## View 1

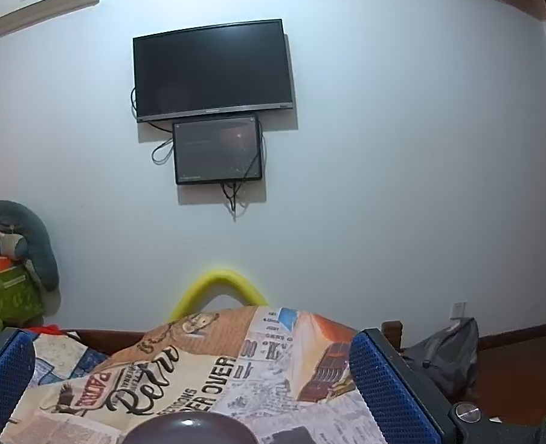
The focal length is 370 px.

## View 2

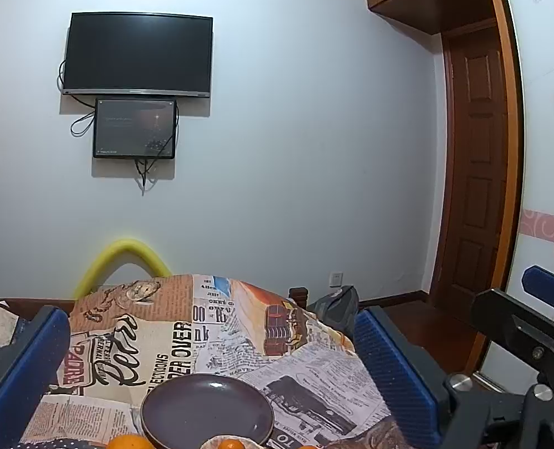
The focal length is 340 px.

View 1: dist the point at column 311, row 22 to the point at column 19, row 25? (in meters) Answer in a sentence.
The distance of the point at column 311, row 22 from the point at column 19, row 25 is about 1.67 metres.
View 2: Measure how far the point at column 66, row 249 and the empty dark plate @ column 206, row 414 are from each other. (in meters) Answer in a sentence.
Between the point at column 66, row 249 and the empty dark plate @ column 206, row 414, the distance is 1.40 metres.
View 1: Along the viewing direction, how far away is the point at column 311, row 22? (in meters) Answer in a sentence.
The camera sees the point at column 311, row 22 at a depth of 1.66 metres.
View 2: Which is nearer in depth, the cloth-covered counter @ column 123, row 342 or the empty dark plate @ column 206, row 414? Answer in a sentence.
Between the cloth-covered counter @ column 123, row 342 and the empty dark plate @ column 206, row 414, the one that comes first in depth is the empty dark plate.
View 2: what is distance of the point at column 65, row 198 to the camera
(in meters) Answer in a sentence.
Looking through the camera, the point at column 65, row 198 is about 1.43 metres away.
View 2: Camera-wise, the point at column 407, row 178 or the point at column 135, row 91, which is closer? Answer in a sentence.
In the comparison between the point at column 407, row 178 and the point at column 135, row 91, the closer to the camera is the point at column 135, row 91.
